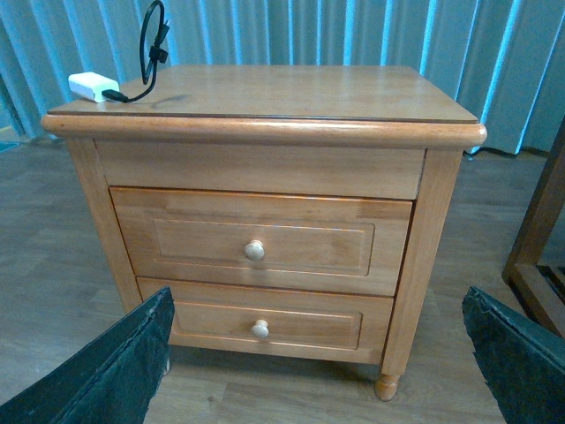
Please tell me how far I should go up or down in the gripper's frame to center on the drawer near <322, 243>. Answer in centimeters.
The up/down move of the end effector in its own frame that lines it up with the drawer near <322, 243> is 18.2 cm down.
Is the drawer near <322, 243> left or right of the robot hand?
Going by the photo, right.
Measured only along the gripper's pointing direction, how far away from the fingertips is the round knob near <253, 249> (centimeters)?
Something like 29.2 cm.
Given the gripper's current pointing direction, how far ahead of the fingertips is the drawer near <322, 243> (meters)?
Something like 0.291 m.
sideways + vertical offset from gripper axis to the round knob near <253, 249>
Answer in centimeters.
It's 4.7 cm left and 19.3 cm down in the gripper's frame.
